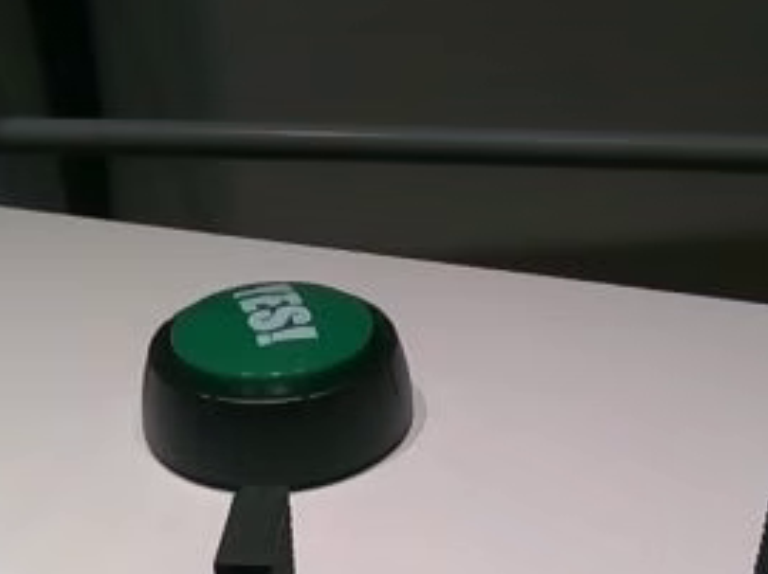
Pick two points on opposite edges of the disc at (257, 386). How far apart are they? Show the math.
True span ≈ 8.1 cm
Edge pixels: (143, 386), (411, 386)
Apparent span = 411 - 143 = 268 px
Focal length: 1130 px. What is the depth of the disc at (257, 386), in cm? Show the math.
Depth = focal length * true span / apparent span = 1130 * 8.1 / 268 = 34.2 cm
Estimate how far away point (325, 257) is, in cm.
47.7
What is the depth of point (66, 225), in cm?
50.8
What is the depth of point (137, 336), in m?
0.416
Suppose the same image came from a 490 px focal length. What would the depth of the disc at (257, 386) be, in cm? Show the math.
Depth = focal length * true span / apparent span = 490 * 8.1 / 268 = 14.8 cm
